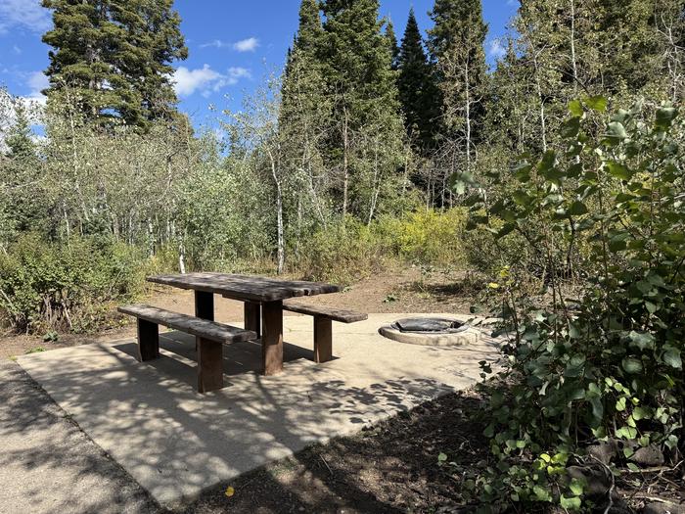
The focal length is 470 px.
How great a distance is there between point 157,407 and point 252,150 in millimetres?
11266

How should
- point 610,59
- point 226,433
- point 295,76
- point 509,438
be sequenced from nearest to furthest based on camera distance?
point 509,438 < point 226,433 < point 610,59 < point 295,76

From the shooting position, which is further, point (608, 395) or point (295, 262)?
point (295, 262)

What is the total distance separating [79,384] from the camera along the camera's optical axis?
372 cm

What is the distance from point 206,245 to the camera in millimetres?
10906

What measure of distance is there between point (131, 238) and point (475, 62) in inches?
496

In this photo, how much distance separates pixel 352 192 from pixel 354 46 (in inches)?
291

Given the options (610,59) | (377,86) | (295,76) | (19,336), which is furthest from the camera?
(377,86)

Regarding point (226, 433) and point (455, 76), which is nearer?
point (226, 433)

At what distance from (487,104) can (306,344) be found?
11.4m

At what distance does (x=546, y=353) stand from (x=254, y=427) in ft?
5.81

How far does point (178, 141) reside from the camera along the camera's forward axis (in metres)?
15.4

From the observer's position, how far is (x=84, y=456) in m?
2.51

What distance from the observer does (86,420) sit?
9.71ft

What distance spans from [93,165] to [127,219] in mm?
1692

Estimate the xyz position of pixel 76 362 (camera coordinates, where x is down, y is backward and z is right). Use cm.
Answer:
(100, -439, -250)

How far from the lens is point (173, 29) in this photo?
2814cm

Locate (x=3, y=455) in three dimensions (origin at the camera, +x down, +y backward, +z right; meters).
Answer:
(1.09, -2.54, -1.85)

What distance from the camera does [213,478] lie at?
7.25 ft

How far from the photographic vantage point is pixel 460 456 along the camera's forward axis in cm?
236

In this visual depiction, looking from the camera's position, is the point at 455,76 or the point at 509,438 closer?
the point at 509,438

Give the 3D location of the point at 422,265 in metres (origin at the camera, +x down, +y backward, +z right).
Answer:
(0.19, -10.05, 1.72)

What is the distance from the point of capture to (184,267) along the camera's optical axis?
11.1 metres
